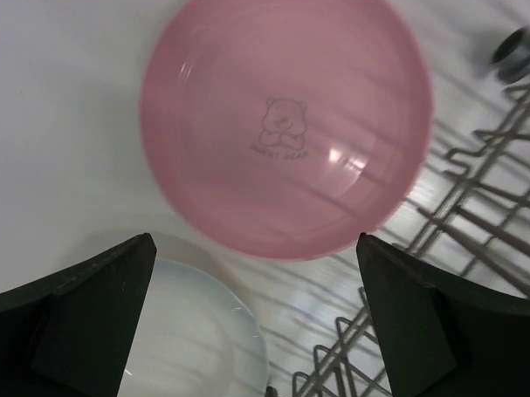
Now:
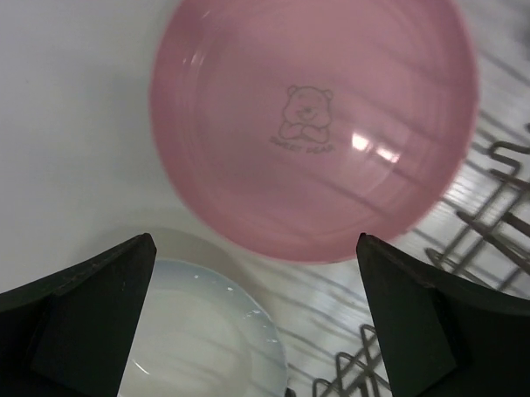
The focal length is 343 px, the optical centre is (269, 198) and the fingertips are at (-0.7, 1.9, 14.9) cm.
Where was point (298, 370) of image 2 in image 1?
[279, 368]
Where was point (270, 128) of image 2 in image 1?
[250, 136]
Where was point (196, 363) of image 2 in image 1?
[182, 364]
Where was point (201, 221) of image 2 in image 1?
[187, 223]
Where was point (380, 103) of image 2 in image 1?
[348, 114]
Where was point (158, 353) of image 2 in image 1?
[145, 357]
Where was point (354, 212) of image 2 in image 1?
[328, 213]
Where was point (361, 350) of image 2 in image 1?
[336, 342]
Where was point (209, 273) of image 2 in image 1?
[195, 272]
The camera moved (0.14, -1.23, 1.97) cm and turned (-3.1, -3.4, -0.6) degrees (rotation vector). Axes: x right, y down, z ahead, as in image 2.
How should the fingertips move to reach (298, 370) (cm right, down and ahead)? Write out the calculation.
Match in image 1: (279, 368)
Lens distortion: small
Without the rotation = (279, 368) rotated by (3.1, 3.4, 0.6) degrees = (297, 346)
Disparity in y = 346 - 370 = -24 px
Pixels from centre = 346 - 198 = 148 px
Depth = (focal length × move down - pixels from centre × move ahead) / disparity = (343 × (-1.23) - 148 × 1.97) / (-24) = (-421.89 - 291.56) / (-24) = -713.45 / (-24) = 29.7 cm
Right of the camera = (x - centre x) × depth / focal length = (298 - 269) × 29.7 / 343 = 2.5 cm
Down from the camera = (y - centre y) × depth / focal length = (370 - 198) × 29.7 / 343 = 14.9 cm
From the fingertips = (right, down, depth) - fingertips = (2.5, 14.9, 29.7) - (-0.7, 1.9, 14.9) = (3.2, 13.0, 14.8) cm
If I closed now, would that point be between the fingertips? no
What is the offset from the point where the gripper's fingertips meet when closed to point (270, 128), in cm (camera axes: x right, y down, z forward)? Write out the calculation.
Match in image 1: (250, 136)
Lens distortion: small
Without the rotation = (250, 136) rotated by (3.1, 3.4, 0.6) degrees = (271, 117)
Disparity in y = 117 - 128 = -11 px
Pixels from centre = 117 - 198 = -81 px
Depth = (focal length × move down - pixels from centre × move ahead) / disparity = (343 × (-1.23) - (-81) × 1.97) / (-11) = (-421.89 - (-159.57)) / (-11) = -262.32 / (-11) = 23.8 cm
Right of the camera = (x - centre x) × depth / focal length = (270 - 269) × 23.8 / 343 = 0.1 cm
Down from the camera = (y - centre y) × depth / focal length = (128 - 198) × 23.8 / 343 = -4.9 cm
From the fingertips = (right, down, depth) - fingertips = (0.1, -4.9, 23.8) - (-0.7, 1.9, 14.9) = (0.8, -6.8, 8.9) cm
If I closed now, would that point be between the fingertips? no
